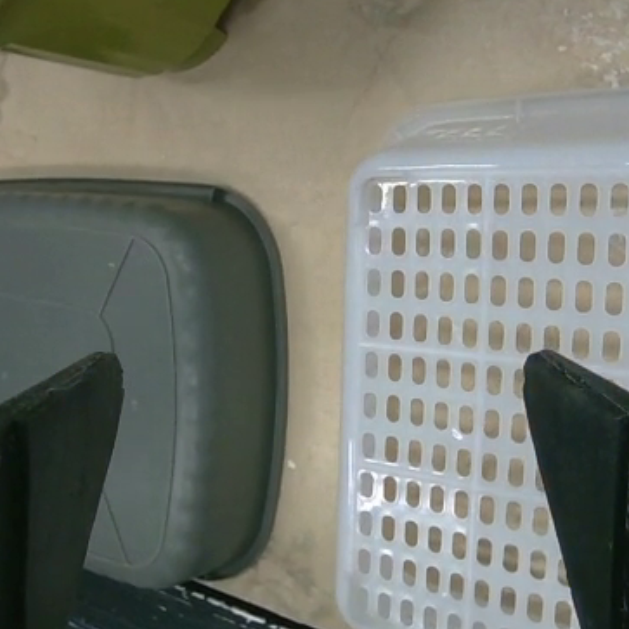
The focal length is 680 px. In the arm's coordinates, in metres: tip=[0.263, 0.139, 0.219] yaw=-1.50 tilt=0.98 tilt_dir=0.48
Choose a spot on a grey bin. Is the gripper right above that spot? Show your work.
Grey bin: pixel (9, 278)
Going straight down, the gripper lands at: (477, 329)
Offset right in the image ≈ -0.314 m
Offset up in the image ≈ 0.018 m
Image right, in the arm's axes = (cos(yaw), sin(yaw)) = (cos(-1.50), sin(-1.50)) = (0.071, -0.997)
Image up, in the arm's axes = (-sin(yaw), cos(yaw)) = (0.997, 0.071)
Move = offset right × image right + offset up × image up = -0.314 × (0.071, -0.997) + 0.018 × (0.997, 0.071) = (-0.004, 0.314) m
Target = tip + move = (0.263, 0.139) + (-0.004, 0.314) = (0.259, 0.453) m
Length of the move = √((-0.004)² + 0.314²) = 0.314 m
Lined up (within 0.02 m)? 0.314 ≥ 0.02, so no
